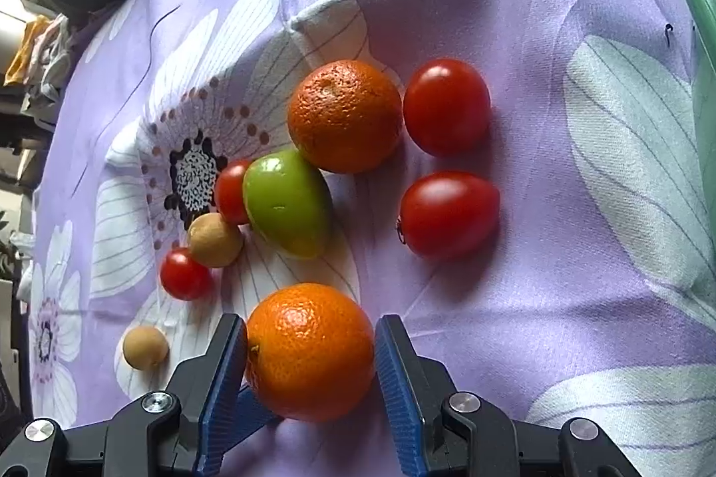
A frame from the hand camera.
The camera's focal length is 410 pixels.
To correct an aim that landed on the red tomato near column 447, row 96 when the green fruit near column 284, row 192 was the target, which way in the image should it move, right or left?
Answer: Left.
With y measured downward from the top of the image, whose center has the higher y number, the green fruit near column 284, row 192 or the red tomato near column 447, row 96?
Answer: The green fruit.
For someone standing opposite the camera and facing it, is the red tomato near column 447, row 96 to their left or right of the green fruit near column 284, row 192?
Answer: Left.
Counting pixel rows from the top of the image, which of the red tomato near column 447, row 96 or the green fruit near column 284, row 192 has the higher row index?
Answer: The green fruit.
